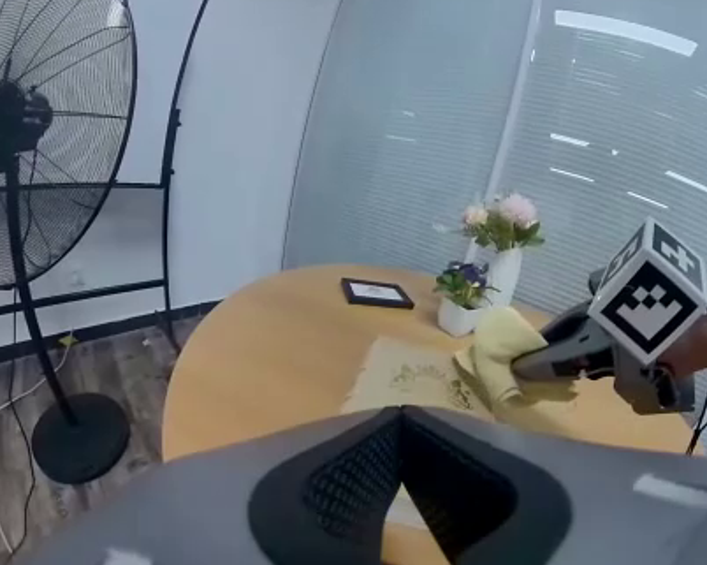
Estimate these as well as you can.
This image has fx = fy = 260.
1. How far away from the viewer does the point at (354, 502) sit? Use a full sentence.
The distance between the camera and the point at (354, 502) comes out to 0.073 meters.
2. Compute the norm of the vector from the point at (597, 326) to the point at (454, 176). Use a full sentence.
The point at (597, 326) and the point at (454, 176) sit about 0.903 meters from each other.
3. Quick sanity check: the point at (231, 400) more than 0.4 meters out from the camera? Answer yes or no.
no
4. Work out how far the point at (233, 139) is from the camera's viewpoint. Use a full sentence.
The point at (233, 139) has a depth from the camera of 1.289 meters.
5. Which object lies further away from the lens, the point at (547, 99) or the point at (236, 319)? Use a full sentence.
Between the point at (547, 99) and the point at (236, 319), the more distant from the lens is the point at (547, 99).
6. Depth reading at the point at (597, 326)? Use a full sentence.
The distance between the camera and the point at (597, 326) comes out to 0.168 meters.
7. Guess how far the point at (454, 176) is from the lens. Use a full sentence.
The depth at the point at (454, 176) is 0.931 meters.
